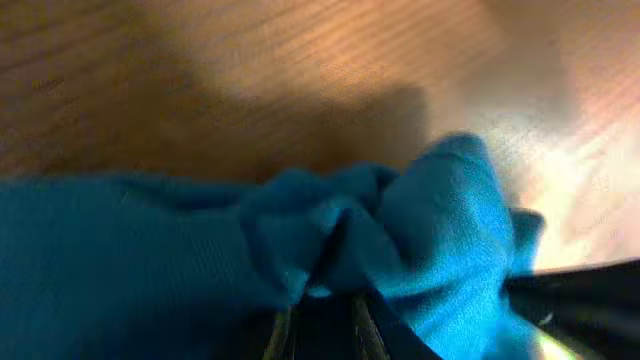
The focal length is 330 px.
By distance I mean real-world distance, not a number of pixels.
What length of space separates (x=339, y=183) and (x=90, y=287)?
0.232 ft

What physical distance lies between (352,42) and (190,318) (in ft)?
0.317

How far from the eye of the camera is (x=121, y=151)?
0.280 feet

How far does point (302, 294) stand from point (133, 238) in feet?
0.145

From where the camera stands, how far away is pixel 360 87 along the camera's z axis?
0.377 ft

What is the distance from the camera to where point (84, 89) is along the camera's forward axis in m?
0.079

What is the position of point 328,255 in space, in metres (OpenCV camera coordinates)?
(0.002, 0.020, 0.086)

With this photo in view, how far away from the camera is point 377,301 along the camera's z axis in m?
0.071

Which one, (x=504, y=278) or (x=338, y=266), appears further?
(x=504, y=278)

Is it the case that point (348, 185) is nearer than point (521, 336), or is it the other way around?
point (348, 185)

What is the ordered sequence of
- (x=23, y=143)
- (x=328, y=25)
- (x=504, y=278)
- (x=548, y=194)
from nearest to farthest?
1. (x=23, y=143)
2. (x=328, y=25)
3. (x=504, y=278)
4. (x=548, y=194)

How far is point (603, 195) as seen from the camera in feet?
0.721

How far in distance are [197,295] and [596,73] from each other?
0.233m

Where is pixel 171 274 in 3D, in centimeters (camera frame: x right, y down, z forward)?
(-3.7, 2.3, 8.0)

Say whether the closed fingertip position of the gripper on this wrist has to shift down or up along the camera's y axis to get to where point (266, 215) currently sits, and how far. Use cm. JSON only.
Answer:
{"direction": "up", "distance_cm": 2.4}

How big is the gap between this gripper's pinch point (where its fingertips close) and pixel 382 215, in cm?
3.0

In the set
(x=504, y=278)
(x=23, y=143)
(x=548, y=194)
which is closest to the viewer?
(x=23, y=143)

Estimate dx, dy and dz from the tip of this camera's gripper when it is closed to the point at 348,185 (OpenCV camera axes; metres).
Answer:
(0.009, -0.032, 0.007)

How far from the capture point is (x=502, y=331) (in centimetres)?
14.1

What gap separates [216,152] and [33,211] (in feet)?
0.146

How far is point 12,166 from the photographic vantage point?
76mm

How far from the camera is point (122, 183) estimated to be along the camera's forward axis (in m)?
0.084

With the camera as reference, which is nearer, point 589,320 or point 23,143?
point 23,143

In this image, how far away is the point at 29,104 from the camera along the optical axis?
0.075 m

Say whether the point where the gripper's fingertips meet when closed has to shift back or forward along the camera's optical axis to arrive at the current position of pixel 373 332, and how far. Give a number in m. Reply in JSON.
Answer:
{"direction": "back", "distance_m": 0.036}

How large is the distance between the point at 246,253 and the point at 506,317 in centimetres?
12.1

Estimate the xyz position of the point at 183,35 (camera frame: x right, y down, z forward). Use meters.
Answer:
(-0.037, -0.039, 0.086)
